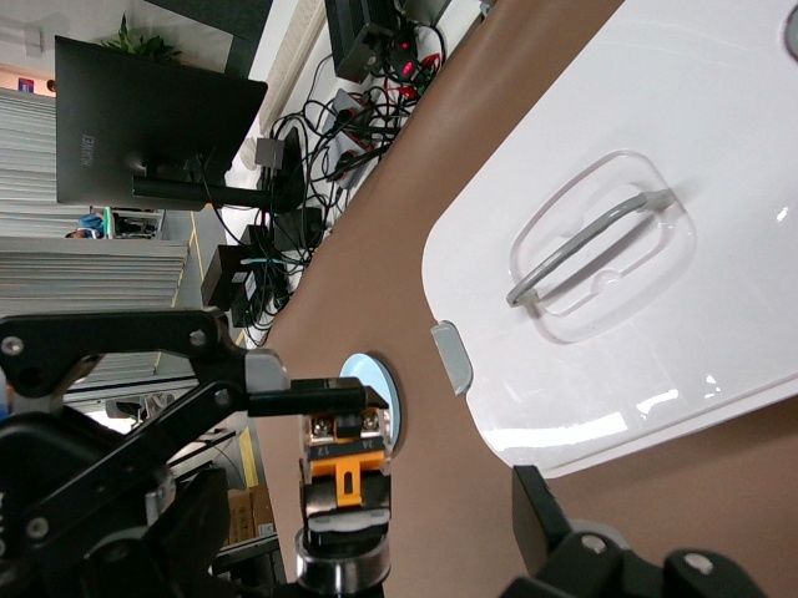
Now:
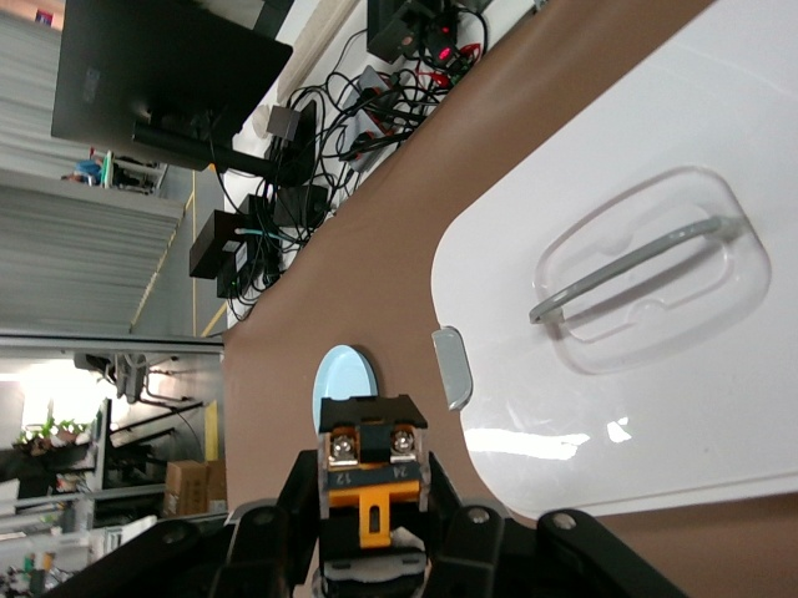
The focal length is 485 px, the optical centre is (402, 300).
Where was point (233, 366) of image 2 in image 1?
hidden
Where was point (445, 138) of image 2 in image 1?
[421, 146]
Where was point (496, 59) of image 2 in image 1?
[455, 66]
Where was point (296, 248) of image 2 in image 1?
[300, 269]
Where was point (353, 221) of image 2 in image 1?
[349, 235]
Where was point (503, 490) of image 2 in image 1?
[512, 457]
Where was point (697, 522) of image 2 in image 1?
[696, 462]
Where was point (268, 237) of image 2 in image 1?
[273, 263]
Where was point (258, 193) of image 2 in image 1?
[257, 223]
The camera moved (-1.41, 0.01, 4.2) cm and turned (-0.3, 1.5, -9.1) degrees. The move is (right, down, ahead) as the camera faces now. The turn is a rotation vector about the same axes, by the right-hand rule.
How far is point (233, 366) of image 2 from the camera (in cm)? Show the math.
In image 1: hidden, so can't triangulate
Estimated depth ~ 124.1 cm
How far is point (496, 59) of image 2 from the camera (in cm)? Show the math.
In image 1: (455, 66)
Lens distortion: small
With the camera's turn undone = (455, 66) rotated by (0.3, -1.5, 9.1) degrees = (479, 74)
Parallax in x = 479 - 496 = -17 px
Pixels from centre = 479 - 402 = 77 px
Depth = (focal length * move right - pixels from centre * move ahead) / parallax = (485 * (-1.41) - 77 * 4.2) / (-17) = (-683.85 - 323.4) / (-17) = -1007.25 / (-17) = 59.2 cm
